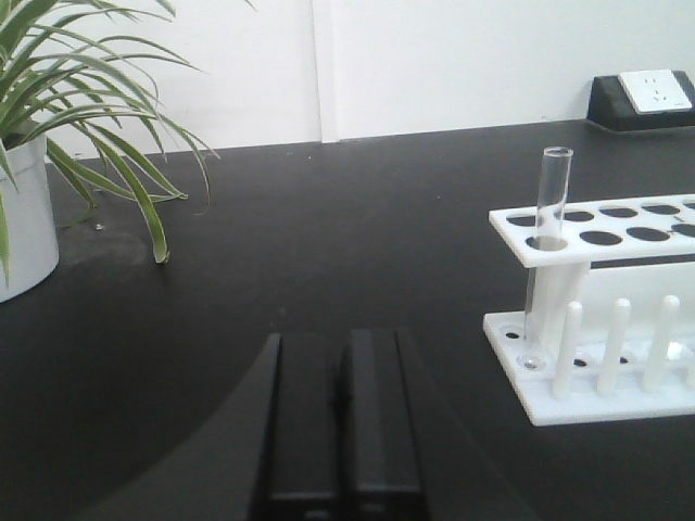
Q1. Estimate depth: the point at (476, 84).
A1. In camera coordinates, the point at (476, 84) has a depth of 86.3 centimetres.

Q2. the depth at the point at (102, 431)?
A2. In camera coordinates, the point at (102, 431) has a depth of 33.4 centimetres.

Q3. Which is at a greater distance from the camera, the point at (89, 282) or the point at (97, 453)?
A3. In terms of distance to the camera, between the point at (89, 282) and the point at (97, 453) the larger belongs to the point at (89, 282).

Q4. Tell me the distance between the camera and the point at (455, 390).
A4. Seen from the camera, the point at (455, 390) lies at a depth of 35.1 centimetres.

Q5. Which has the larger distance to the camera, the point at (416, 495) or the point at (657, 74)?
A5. Looking at the point at (416, 495) and the point at (657, 74), the one further back is the point at (657, 74).

